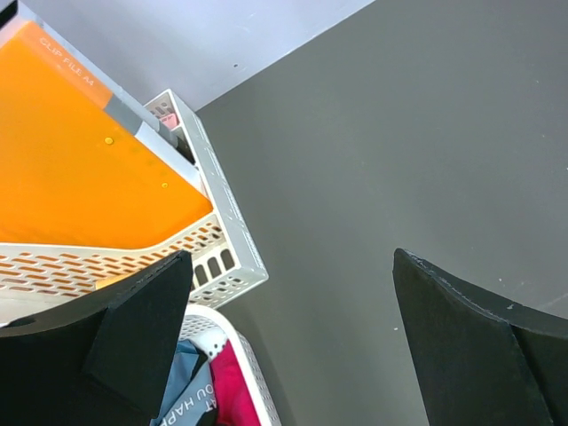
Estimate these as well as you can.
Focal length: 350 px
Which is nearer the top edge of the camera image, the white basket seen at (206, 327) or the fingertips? The fingertips.
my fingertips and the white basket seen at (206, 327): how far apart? 355 millimeters.
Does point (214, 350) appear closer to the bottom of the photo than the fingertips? Yes.
